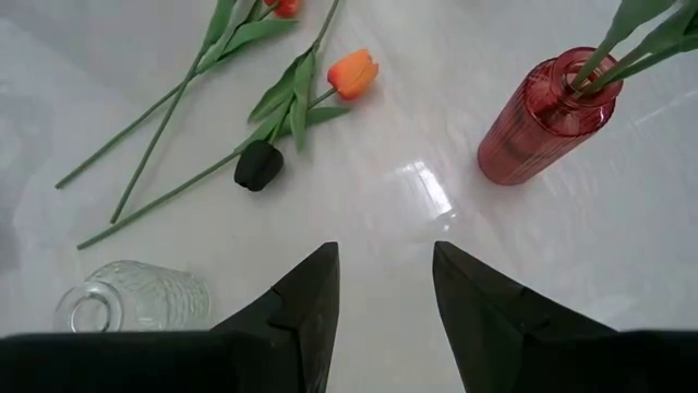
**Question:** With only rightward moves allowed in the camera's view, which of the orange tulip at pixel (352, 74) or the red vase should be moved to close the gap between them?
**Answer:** The orange tulip.

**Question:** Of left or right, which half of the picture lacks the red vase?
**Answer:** Left.

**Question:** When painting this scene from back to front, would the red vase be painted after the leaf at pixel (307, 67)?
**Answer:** Yes.

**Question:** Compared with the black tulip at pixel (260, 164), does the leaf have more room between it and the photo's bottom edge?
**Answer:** Yes.

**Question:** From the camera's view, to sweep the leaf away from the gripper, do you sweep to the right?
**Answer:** No.

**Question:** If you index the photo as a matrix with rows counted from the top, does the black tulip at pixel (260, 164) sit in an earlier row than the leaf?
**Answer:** No.

